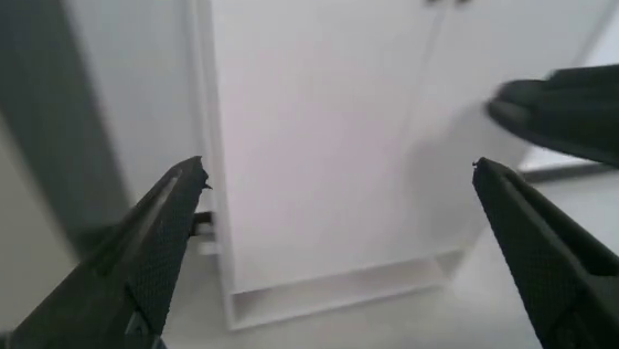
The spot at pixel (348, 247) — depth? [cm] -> 61
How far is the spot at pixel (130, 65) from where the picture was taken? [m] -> 0.58
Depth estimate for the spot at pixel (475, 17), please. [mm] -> 383
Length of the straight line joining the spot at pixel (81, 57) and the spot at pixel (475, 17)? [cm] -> 54
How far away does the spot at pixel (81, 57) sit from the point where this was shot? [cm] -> 54
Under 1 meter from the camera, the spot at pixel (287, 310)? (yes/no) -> yes
